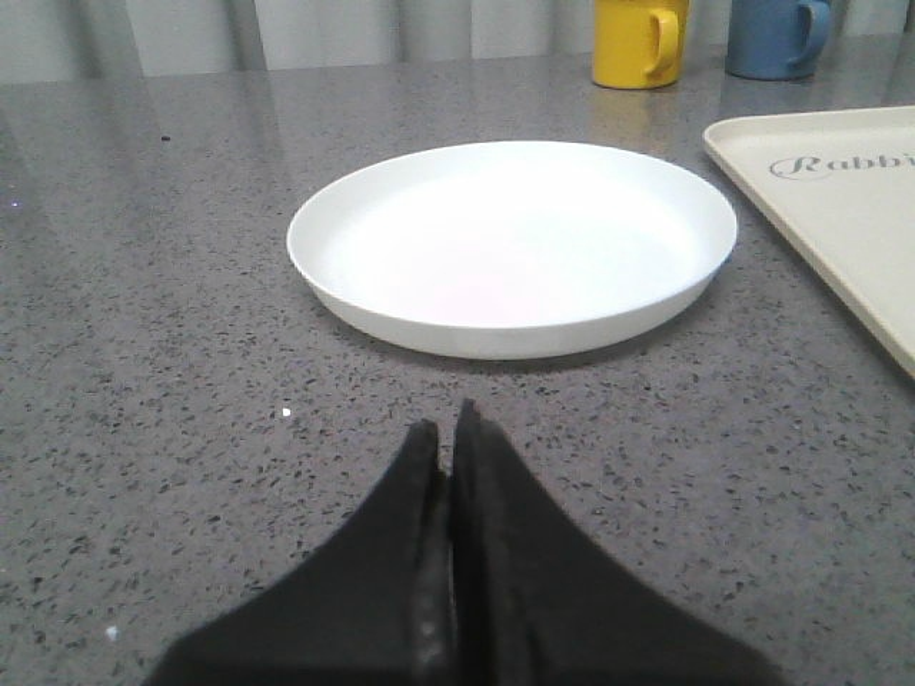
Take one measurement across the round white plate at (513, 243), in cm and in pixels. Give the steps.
Real size: about 16.8 cm
Edge pixels: (288, 250), (732, 250)
Size in pixels = 732 - 288 = 444 px
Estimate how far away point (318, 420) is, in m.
0.22
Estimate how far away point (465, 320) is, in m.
0.26
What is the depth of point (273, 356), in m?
0.25
